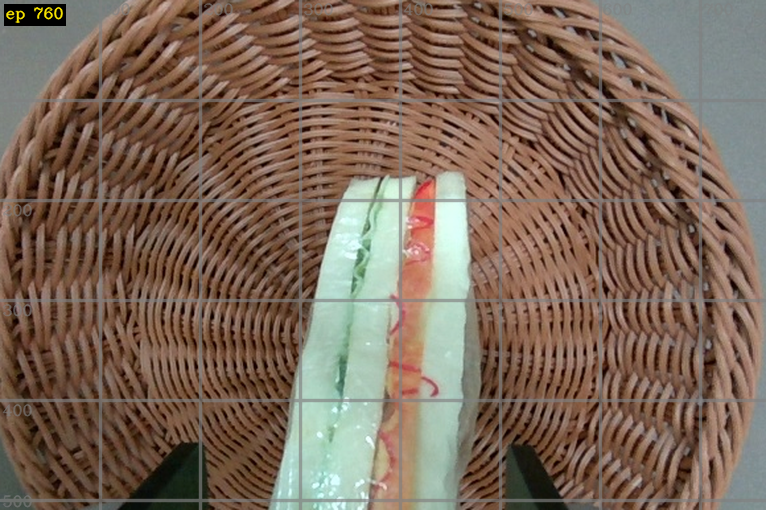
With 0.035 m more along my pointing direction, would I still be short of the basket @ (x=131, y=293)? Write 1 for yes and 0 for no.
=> 1
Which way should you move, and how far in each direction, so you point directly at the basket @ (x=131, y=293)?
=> left: 0.113 m / up: 0.036 m
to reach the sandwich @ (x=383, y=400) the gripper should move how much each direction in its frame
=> right: 0.008 m / up: 0.024 m / back: 0.017 m
